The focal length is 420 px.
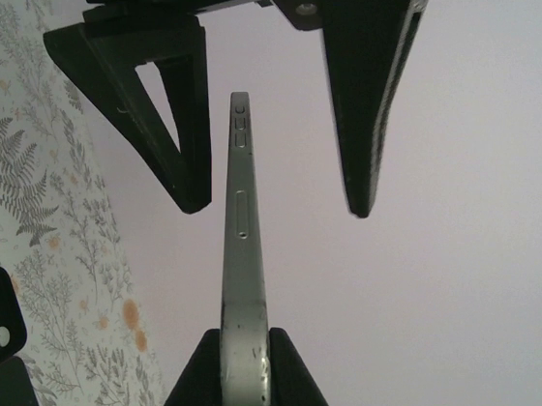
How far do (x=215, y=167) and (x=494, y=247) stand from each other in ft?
1.164

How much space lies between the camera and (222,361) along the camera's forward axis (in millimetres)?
74

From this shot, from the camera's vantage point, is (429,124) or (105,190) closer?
(429,124)

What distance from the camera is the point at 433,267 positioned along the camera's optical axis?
525mm

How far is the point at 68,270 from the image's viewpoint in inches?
17.29

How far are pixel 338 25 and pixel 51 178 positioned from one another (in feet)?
1.447

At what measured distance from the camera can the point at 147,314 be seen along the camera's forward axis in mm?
577

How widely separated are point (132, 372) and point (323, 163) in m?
0.357

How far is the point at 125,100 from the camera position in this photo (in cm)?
13.0

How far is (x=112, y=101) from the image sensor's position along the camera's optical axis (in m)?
0.131

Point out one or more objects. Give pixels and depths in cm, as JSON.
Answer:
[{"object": "phone", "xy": [244, 262], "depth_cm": 9.2}]

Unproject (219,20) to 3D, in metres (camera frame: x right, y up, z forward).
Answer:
(-0.066, 0.231, 0.523)

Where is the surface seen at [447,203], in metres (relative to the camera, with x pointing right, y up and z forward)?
(0.211, -0.001, 0.515)

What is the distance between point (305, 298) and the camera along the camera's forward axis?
1.804 feet

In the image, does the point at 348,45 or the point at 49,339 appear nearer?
the point at 348,45

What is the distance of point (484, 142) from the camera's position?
0.502 meters

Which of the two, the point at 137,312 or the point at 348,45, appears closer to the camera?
the point at 348,45

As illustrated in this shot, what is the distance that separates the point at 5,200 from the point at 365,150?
0.379 meters
